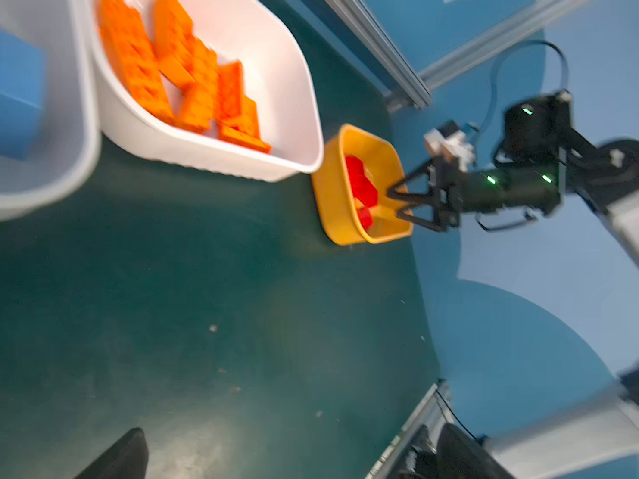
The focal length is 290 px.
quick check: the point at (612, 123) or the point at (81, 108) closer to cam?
the point at (81, 108)
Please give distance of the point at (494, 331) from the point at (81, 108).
0.828 meters
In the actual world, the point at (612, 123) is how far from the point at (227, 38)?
0.716 meters
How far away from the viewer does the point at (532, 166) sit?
0.406 meters
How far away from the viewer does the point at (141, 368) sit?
0.201 meters
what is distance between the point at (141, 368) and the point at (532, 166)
0.488 meters
